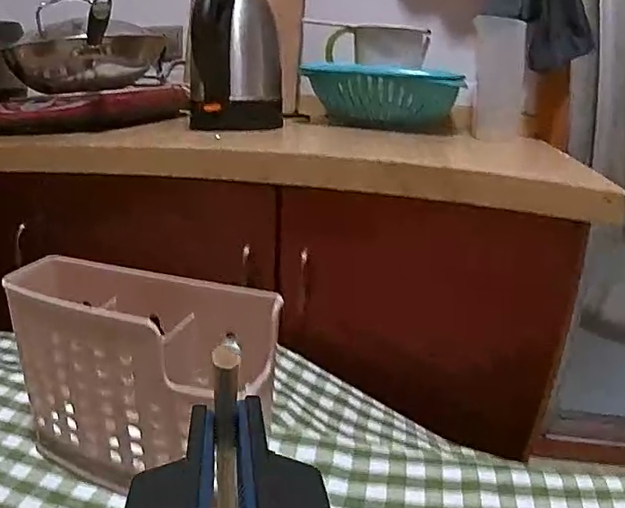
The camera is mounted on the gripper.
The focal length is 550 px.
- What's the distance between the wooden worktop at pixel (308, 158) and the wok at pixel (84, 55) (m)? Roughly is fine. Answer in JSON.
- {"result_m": 0.48}
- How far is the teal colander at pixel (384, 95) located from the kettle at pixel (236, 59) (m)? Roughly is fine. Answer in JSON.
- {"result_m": 0.24}
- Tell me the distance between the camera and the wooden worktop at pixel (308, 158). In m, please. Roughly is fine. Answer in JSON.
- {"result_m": 0.61}
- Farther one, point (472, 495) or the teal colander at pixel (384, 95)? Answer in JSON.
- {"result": "teal colander at pixel (384, 95)"}
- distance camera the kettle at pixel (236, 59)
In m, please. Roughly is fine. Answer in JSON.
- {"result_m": 0.77}
